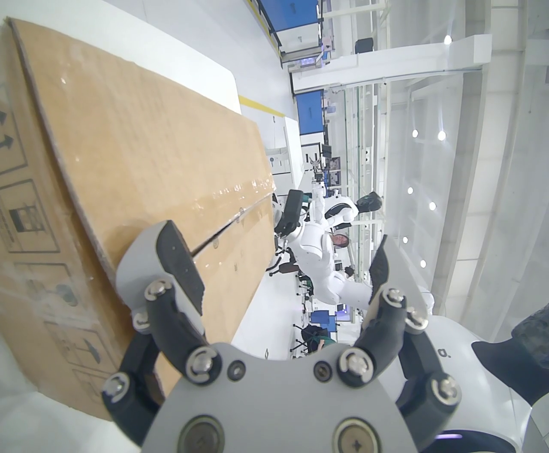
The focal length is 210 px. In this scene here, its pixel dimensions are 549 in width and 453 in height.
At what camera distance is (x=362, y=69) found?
19.398 feet

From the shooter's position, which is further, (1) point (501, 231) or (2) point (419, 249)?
(2) point (419, 249)

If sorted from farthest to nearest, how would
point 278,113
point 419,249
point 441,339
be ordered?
point 419,249, point 278,113, point 441,339

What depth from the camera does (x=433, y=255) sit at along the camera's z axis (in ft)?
24.68

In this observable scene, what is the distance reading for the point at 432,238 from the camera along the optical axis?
748.5cm

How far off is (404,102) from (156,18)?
8396 mm

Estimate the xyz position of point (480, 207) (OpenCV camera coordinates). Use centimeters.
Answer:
(629.3, -59.6, 610.3)

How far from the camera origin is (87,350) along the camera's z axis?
0.336 ft

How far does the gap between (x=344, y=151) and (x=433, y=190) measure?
140.39 inches

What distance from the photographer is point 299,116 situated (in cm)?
721.1

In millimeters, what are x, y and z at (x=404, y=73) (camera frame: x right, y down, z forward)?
(3630, -4491, 5693)

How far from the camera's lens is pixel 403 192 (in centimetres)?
804.4

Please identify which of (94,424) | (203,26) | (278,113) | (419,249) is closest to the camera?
(94,424)

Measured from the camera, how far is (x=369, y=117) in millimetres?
7666

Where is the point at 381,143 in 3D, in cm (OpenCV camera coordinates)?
(387.6, -318.0, 775.8)

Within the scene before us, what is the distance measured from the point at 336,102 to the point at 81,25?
9.13 m

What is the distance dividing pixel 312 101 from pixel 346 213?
662.6cm

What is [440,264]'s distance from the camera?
7465 millimetres

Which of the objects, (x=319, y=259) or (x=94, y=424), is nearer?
(x=94, y=424)

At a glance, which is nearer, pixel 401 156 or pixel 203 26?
pixel 203 26

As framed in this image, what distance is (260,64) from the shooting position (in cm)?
332.7

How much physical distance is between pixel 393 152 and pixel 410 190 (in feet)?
5.38

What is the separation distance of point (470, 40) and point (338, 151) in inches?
194.81
